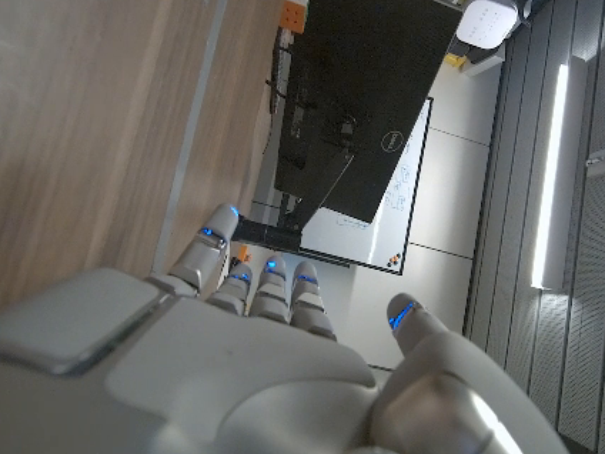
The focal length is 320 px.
Tell me how far into the scene point (434, 106) sits, measured from the camera.
(1) 3.9 ft
(2) 2.0 ft
(3) 15.0 ft
(4) 7.7 ft
4
Tell me how far into the scene point (568, 157) sits, measured from the camera.
(1) 52.3 ft
(2) 11.1 ft
(3) 24.1 ft
(4) 5.1 ft
4
Tell me how far into the scene point (470, 240) sits, measured from the camera.
(1) 3.9 ft
(2) 7.3 ft
2
Tell me how far into the scene point (431, 271) sits, measured from the camera.
(1) 12.1 ft
(2) 7.2 ft
(3) 20.2 ft
2
Tell me how far into the scene point (487, 74) sits, measured from the camera.
(1) 7.8 ft
(2) 14.0 ft
(3) 25.1 ft
(4) 45.0 ft
1
